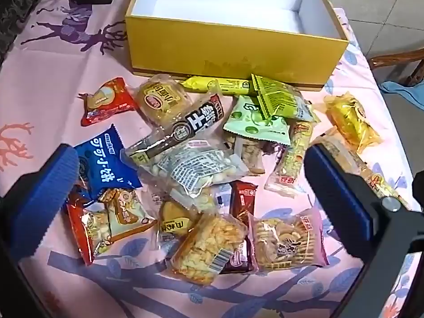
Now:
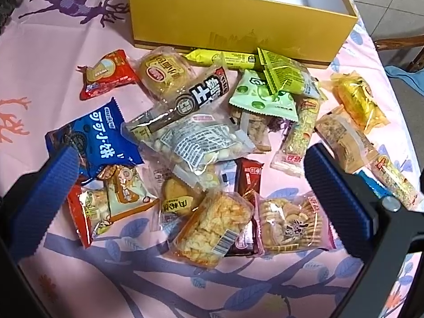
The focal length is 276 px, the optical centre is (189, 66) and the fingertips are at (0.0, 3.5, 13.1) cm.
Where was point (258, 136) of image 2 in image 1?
[251, 160]
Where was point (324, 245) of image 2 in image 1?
[317, 261]
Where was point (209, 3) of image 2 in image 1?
[202, 32]
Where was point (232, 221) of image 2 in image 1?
[225, 240]
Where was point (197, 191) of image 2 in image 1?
[193, 212]
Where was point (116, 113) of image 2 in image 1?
[115, 140]
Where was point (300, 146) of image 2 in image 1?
[293, 168]
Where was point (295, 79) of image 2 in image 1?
[288, 103]
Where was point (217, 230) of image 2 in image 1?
[211, 249]
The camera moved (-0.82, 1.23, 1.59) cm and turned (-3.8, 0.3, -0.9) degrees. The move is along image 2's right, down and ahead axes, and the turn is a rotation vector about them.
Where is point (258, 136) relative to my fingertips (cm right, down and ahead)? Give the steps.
Same point in image 1: (251, 160)
Lens distortion: too large to triangulate
Depth: about 32.5 cm
Right of the camera: about 8.4 cm
Down from the camera: about 8.7 cm
From the fingertips = (right, down, depth) - fingertips = (8.4, 8.7, 32.5) - (0.0, 3.5, 13.1) = (8.4, 5.2, 19.4) cm
Would closing now pinch that exact spot? no
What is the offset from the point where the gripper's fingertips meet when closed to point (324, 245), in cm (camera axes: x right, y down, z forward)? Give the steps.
Same point in image 1: (317, 261)
Lens distortion: significant, but it mostly cancels in the depth
With the camera's turn undone = (317, 261) rotated by (3.8, -0.3, 0.9) degrees = (307, 236)
Shift in x = 307 - 324 = -17 px
Pixels from centre = 307 - 189 = 118 px
Depth = (focal length * move right - pixels from centre * move ahead) / shift = (276 * (-0.82) - 118 * 1.59) / (-17) = (-226.32 - 187.62) / (-17) = -413.94 / (-17) = 24.3 cm
Right of the camera: about 15.7 cm
Down from the camera: about 20.8 cm
From the fingertips = (right, down, depth) - fingertips = (15.7, 20.8, 24.3) - (0.0, 3.5, 13.1) = (15.7, 17.3, 11.2) cm
Would closing now pinch that exact spot? no
